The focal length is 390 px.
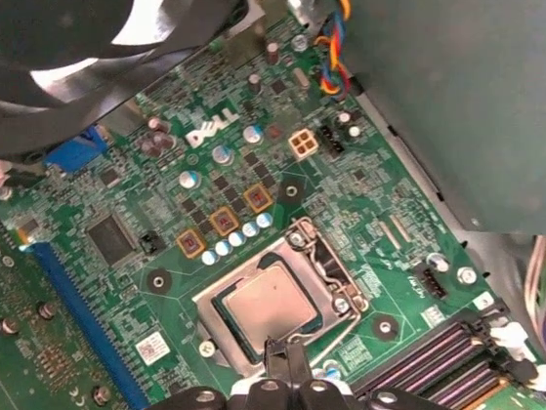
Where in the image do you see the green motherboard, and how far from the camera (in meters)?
(192,186), 0.173 meters

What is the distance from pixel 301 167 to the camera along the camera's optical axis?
17.9 centimetres

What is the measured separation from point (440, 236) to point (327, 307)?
6.0cm

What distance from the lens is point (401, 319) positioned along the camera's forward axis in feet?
0.577

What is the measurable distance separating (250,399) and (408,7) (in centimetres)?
12.1

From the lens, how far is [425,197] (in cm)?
17.8

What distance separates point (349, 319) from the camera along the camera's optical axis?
0.175m

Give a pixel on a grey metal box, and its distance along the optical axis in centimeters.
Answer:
(457, 91), 12.4 centimeters

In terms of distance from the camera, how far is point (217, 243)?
0.562ft

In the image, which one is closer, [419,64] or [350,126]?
[419,64]

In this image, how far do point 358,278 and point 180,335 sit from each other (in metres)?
0.086

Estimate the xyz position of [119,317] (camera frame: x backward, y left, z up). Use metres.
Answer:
(-0.177, 0.071, -0.052)

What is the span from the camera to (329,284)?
174 millimetres

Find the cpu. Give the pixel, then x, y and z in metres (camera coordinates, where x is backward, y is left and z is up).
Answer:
(267, 301), at (-0.170, 0.003, -0.042)

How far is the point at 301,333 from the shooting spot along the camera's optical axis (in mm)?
171

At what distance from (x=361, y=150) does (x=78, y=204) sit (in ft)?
0.443

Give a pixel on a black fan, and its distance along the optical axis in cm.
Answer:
(45, 20), 8.1 cm

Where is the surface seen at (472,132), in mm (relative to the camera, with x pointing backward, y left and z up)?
(-130, -67, 24)

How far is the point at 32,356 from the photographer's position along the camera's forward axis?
5.24 inches

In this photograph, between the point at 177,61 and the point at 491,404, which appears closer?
the point at 177,61

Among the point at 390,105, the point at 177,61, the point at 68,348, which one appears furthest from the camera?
the point at 390,105
